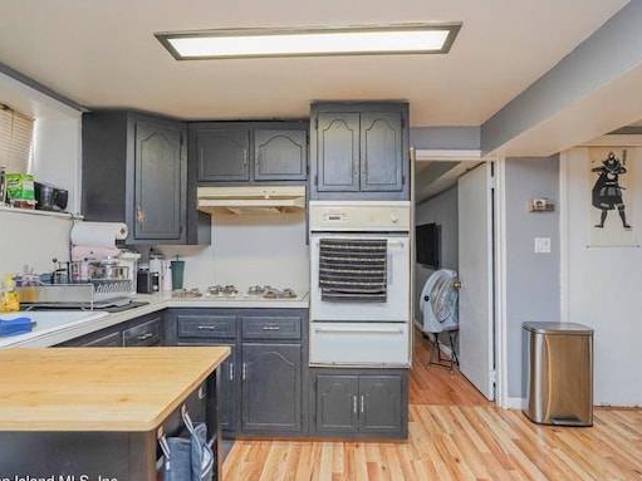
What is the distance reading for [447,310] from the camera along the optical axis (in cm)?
422

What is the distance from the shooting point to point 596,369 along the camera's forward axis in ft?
10.4

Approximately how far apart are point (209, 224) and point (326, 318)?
51.5 inches

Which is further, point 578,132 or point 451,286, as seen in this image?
point 451,286

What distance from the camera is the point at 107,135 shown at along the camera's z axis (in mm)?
2803

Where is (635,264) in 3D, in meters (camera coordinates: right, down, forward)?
(2.41, 0.18, 3.16)

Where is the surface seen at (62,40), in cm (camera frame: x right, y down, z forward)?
(-120, -93, 189)

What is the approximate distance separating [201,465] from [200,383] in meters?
0.21

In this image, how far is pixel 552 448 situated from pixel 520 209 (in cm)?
167

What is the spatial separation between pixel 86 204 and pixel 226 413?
1.71 m

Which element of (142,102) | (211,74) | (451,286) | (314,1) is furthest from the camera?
(451,286)

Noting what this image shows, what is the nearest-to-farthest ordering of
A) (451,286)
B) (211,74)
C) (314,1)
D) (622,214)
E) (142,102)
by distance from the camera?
1. (314,1)
2. (211,74)
3. (142,102)
4. (622,214)
5. (451,286)

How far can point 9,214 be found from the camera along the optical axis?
233 centimetres

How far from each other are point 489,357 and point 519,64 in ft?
7.34

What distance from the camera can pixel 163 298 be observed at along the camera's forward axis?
2.87 metres

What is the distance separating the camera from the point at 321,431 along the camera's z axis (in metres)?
2.65

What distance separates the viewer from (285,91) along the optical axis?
8.13 feet

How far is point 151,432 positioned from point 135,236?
7.03ft

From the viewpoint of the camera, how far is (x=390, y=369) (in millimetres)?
2618

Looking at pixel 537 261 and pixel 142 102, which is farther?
pixel 537 261

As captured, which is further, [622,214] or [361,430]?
[622,214]

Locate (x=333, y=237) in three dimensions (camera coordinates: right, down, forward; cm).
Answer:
(8, -2, 264)

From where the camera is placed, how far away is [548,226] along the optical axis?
320cm
